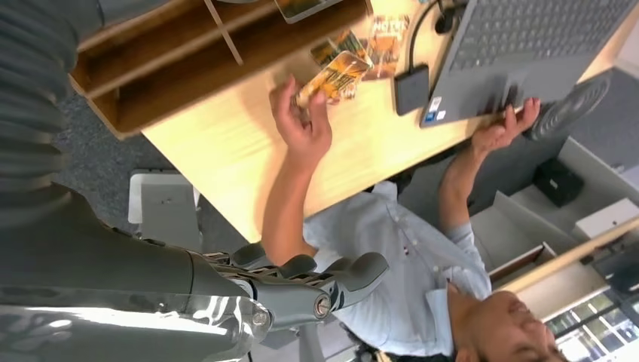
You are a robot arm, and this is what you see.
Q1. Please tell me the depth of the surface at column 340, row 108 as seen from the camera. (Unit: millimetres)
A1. Roughly 469 millimetres.

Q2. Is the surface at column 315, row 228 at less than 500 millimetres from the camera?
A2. No.

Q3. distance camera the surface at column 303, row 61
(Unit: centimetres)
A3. Estimated at 39.1 centimetres.

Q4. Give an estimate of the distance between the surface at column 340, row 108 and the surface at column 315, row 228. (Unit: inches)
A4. About 13.1 inches, straight-line.

